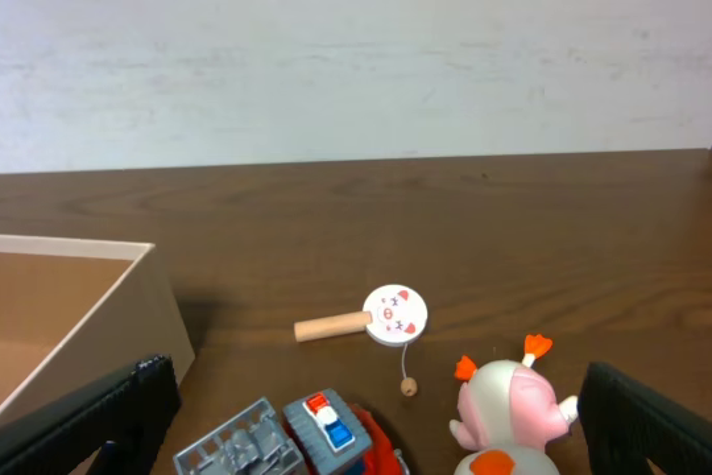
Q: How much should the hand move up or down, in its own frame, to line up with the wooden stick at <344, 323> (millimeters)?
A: 125 mm down.
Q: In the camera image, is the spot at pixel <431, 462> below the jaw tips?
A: Yes.
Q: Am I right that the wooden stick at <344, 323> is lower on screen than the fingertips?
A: No.
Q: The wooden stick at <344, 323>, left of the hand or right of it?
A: Left.
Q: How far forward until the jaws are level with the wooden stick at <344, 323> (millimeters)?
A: Around 196 mm.
